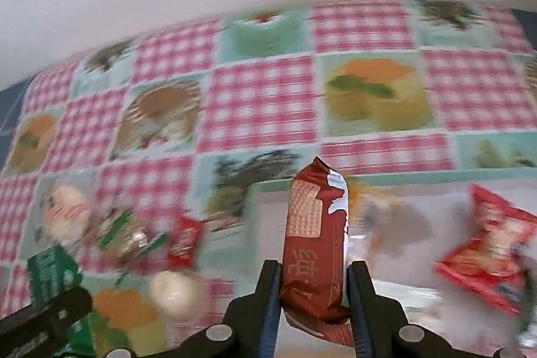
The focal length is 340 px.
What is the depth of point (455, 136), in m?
0.293
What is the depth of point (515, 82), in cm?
32.2
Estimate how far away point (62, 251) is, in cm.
16.4
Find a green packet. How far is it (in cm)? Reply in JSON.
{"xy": [52, 270], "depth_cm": 15.2}
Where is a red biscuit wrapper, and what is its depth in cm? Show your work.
Position in the image: (314, 246)
Edge pixels: (283, 252), (346, 251)
Size in the image = sqrt((346 - 283)^2 + (252 - 251)^2) = 63 px
Physical size: about 2.2 cm
Distance from the camera = focal length * physical size / size in the image = 340 * 2.2 / 63 = 11.9 cm
